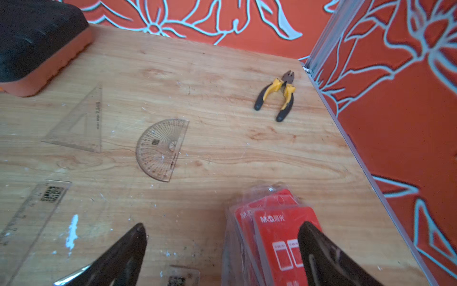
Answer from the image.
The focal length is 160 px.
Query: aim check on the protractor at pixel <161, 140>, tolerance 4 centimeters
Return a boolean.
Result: False
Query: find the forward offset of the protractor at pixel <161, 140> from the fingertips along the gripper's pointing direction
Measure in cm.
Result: 13.7
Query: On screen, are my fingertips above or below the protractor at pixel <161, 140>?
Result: Below
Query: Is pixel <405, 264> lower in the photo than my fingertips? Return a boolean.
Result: True
